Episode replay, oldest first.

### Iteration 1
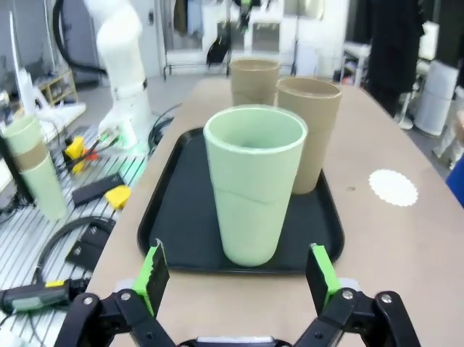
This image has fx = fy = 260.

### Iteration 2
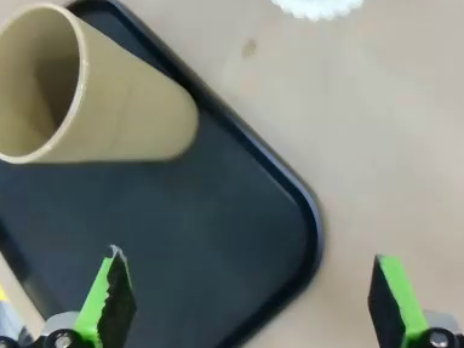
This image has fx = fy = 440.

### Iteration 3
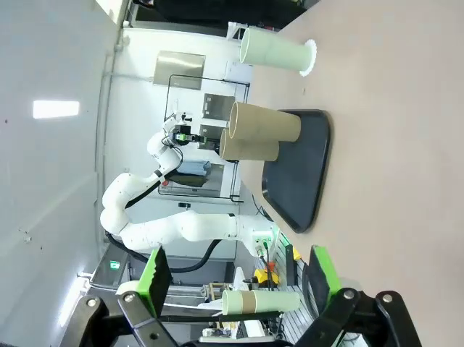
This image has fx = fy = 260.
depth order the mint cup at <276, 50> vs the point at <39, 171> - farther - The point at <39, 171>
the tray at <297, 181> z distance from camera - 23in
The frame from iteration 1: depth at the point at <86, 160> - 28in
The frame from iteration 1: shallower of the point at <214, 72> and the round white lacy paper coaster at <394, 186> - The round white lacy paper coaster at <394, 186>
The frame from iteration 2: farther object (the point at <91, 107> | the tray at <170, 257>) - The tray at <170, 257>
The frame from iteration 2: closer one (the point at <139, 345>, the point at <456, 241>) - The point at <456, 241>
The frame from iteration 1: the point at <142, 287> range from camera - 4in
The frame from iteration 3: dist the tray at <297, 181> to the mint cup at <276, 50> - 12in
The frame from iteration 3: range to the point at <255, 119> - 22in
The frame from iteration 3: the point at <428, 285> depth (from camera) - 9in
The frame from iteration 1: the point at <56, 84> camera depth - 97in
